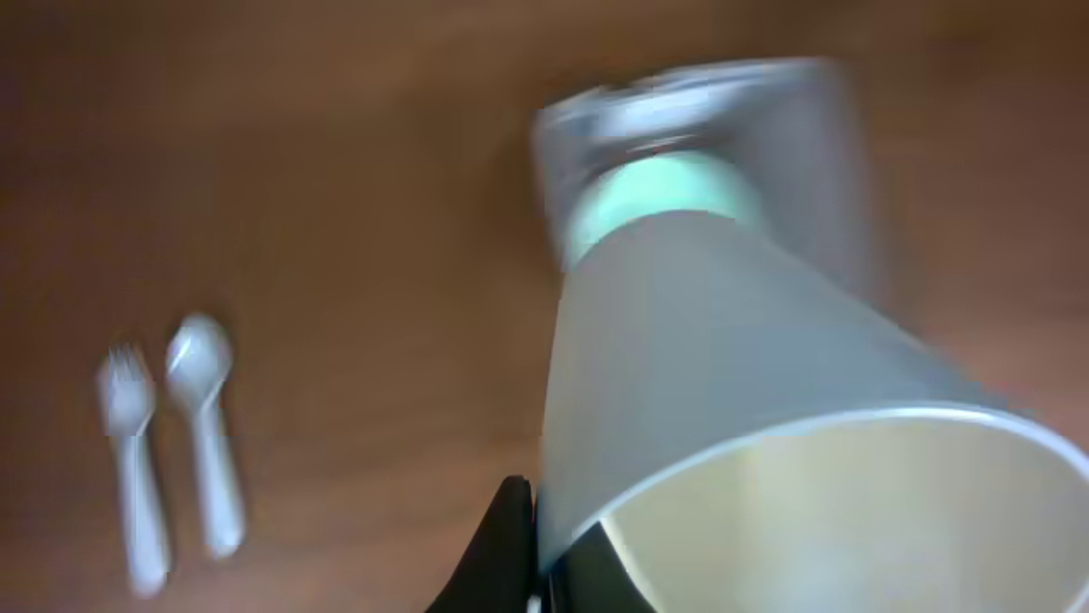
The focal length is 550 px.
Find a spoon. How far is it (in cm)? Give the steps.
Pixel: (198, 351)
Opposite edges: (194, 316), (214, 556)
Size in the image = √((214 − 194)² + (556 − 316)²) = 241 px
Physical size ≈ 16.9 cm
Distance from the camera = focal length × physical size ÷ size in the image = 550 × 16.9 ÷ 241 = 38.6 cm
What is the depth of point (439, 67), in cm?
40.6
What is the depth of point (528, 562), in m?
0.069
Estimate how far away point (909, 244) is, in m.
0.452
